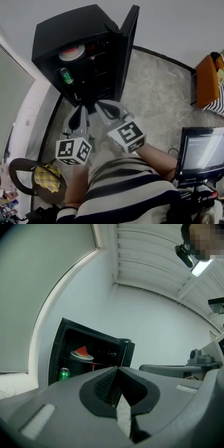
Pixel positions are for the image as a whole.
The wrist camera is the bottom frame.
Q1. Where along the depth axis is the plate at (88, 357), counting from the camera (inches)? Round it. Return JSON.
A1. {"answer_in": 16}

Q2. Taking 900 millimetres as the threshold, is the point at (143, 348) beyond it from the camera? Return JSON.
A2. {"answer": true}

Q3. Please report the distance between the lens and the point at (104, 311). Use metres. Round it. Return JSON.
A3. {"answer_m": 1.48}

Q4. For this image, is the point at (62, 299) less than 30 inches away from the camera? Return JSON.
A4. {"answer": true}

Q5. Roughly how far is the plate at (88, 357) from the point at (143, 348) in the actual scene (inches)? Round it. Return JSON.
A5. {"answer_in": 48}

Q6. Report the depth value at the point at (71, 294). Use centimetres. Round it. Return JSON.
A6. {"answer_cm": 57}

